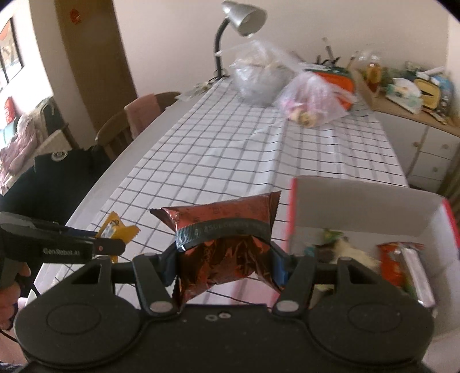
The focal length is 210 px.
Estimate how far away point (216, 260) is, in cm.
11.8
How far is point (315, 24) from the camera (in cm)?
67.7
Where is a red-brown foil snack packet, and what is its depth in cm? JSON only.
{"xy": [222, 240], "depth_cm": 11.7}
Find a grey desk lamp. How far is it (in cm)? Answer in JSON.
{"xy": [246, 18], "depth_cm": 54.6}
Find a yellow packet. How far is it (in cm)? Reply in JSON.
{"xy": [112, 228], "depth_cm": 22.9}
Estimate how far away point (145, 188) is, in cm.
46.4
